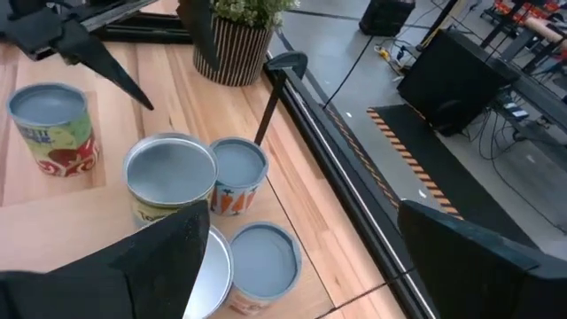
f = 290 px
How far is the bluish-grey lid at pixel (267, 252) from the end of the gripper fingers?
14.8 centimeters
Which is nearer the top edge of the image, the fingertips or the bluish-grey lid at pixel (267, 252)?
the fingertips
